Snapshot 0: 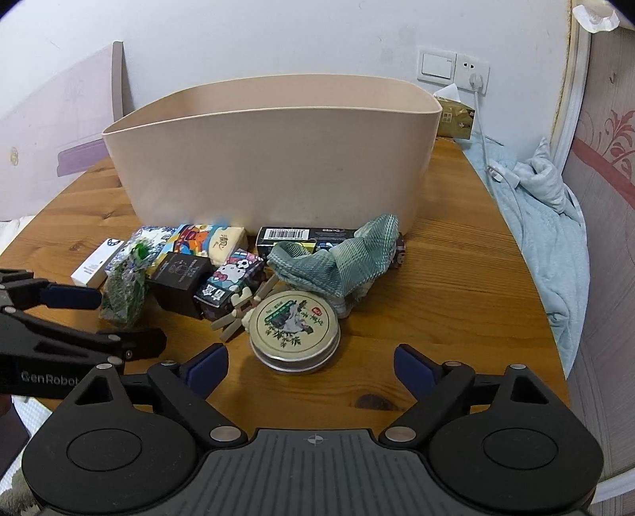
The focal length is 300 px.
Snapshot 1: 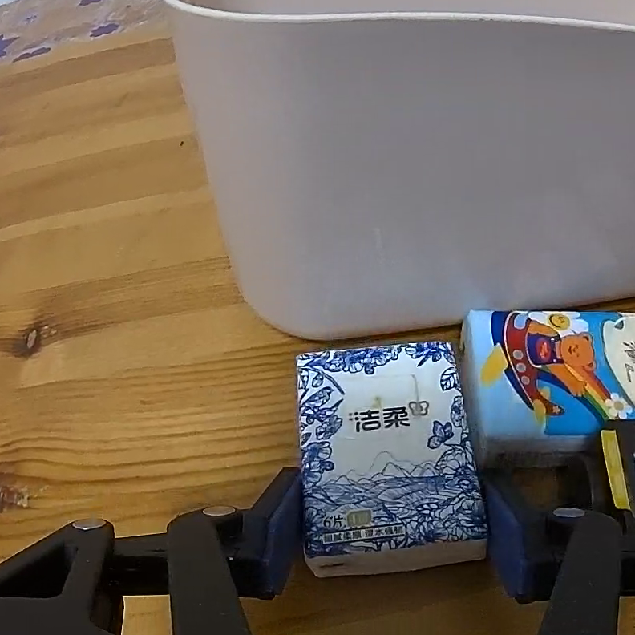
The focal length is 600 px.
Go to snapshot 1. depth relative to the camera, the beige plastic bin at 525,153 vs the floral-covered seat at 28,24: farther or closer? Closer.
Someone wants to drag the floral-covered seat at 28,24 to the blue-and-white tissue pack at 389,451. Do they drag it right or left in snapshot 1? Right.
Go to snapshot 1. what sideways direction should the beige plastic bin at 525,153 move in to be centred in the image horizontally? Left.
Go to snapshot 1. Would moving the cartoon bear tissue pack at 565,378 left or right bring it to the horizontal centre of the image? Left.
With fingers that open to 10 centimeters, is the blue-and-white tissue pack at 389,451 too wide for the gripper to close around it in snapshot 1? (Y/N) N.
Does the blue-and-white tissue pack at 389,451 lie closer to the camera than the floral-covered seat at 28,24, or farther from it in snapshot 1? Closer.
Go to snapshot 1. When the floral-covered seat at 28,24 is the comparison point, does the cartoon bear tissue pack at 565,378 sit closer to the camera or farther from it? Closer.
